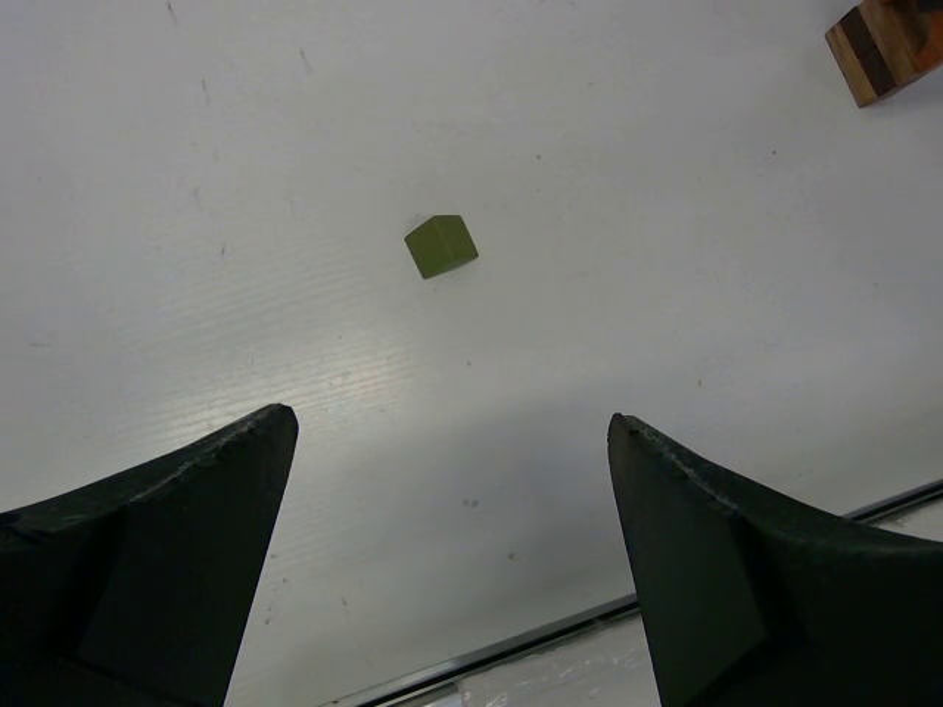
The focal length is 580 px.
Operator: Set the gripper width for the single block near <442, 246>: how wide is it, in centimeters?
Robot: 3.7 cm
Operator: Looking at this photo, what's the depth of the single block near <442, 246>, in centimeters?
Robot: 34.3 cm
